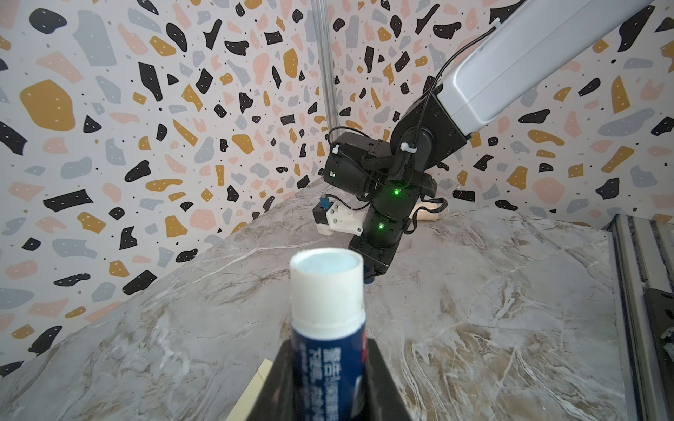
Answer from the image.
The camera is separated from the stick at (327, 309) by 7 cm.
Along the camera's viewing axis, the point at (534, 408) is 26 cm out.
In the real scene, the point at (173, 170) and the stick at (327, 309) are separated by 57 cm, point to point.
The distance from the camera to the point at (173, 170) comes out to 51 cm.
